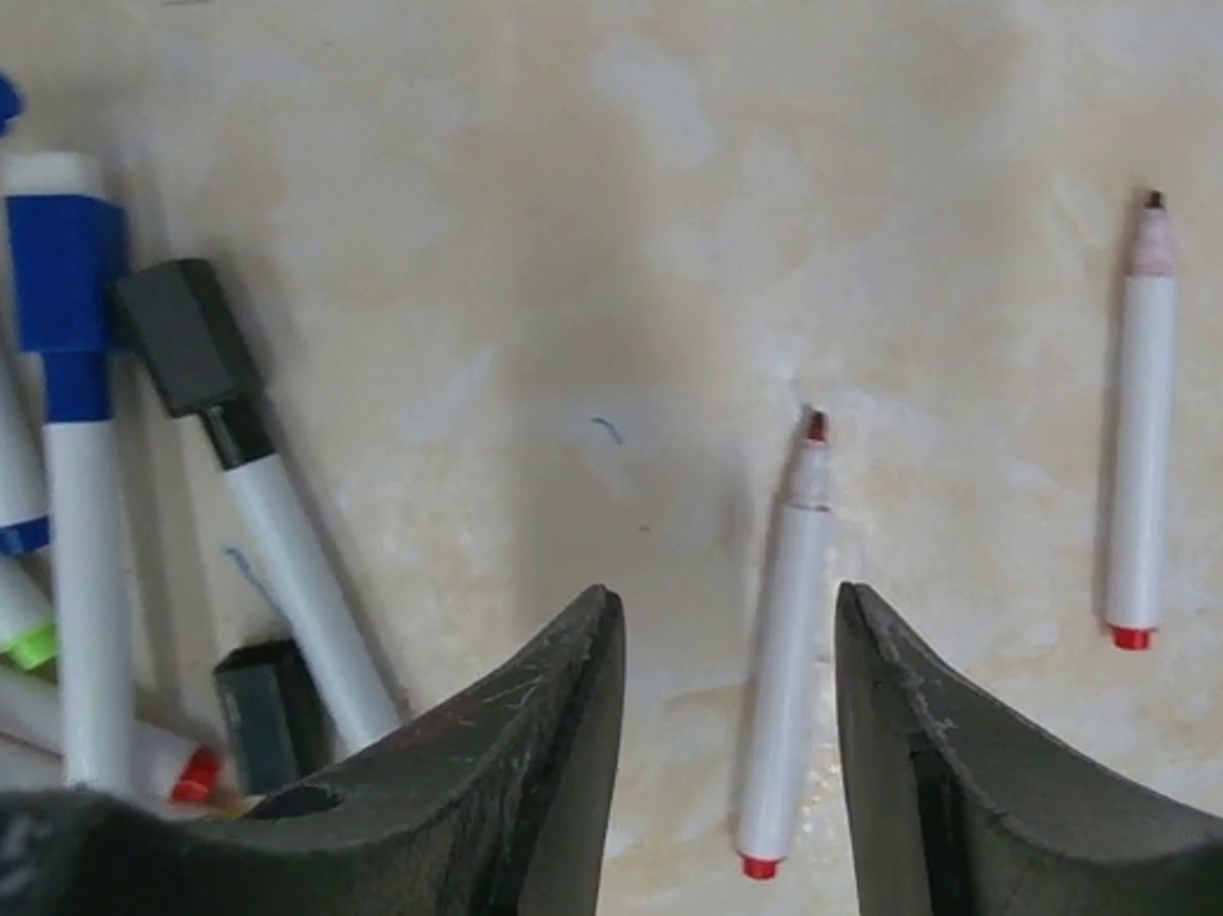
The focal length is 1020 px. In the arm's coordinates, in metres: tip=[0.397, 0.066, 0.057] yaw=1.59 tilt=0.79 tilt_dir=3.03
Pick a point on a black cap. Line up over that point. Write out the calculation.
Black cap: at (172, 308)
Where the gripper would land: (704, 562)
Offset right in the picture ≈ -0.085 m
Offset up in the picture ≈ 0.044 m
Picture right, in the arm's axes = (cos(yaw), sin(yaw)) = (cos(1.59), sin(1.59)) = (-0.019, 1.000)
Picture up, in the arm's axes = (-sin(yaw), cos(yaw)) = (-1.000, -0.019)
Move = offset right * picture right + offset up * picture up = -0.085 * (-0.019, 1.000) + 0.044 * (-1.000, -0.019) = (-0.042, -0.086) m
New position = tip + move = (0.397, 0.066) + (-0.042, -0.086) = (0.355, -0.020) m
Distance to move = sqrt((-0.042)^2 + (-0.086)^2) = 0.096 m
Already lined up (within 0.02 m)? 0.096 >= 0.02, so no
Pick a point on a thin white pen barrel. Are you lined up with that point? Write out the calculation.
Thin white pen barrel: at (350, 687)
Where the gripper would land: (704, 562)
Offset right in the picture ≈ -0.062 m
Offset up in the picture ≈ -0.020 m
Picture right, in the arm's axes = (cos(yaw), sin(yaw)) = (cos(1.59), sin(1.59)) = (-0.019, 1.000)
Picture up, in the arm's axes = (-sin(yaw), cos(yaw)) = (-1.000, -0.019)
Move = offset right * picture right + offset up * picture up = -0.062 * (-0.019, 1.000) + (-0.020) * (-1.000, -0.019) = (0.021, -0.062) m
New position = tip + move = (0.397, 0.066) + (0.021, -0.062) = (0.418, 0.004) m
Distance to move = sqrt(0.021^2 + (-0.062)^2) = 0.065 m
Lined up (within 0.02 m)? 0.065 >= 0.02, so no
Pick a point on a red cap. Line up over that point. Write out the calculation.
Red cap: at (193, 790)
Where the gripper would land: (704, 562)
Offset right in the picture ≈ -0.089 m
Offset up in the picture ≈ -0.037 m
Picture right, in the arm's axes = (cos(yaw), sin(yaw)) = (cos(1.59), sin(1.59)) = (-0.019, 1.000)
Picture up, in the arm's axes = (-sin(yaw), cos(yaw)) = (-1.000, -0.019)
Move = offset right * picture right + offset up * picture up = -0.089 * (-0.019, 1.000) + (-0.037) * (-1.000, -0.019) = (0.039, -0.088) m
New position = tip + move = (0.397, 0.066) + (0.039, -0.088) = (0.436, -0.022) m
Distance to move = sqrt(0.039^2 + (-0.088)^2) = 0.096 m
Already lined up (within 0.02 m)? 0.096 >= 0.02, so no
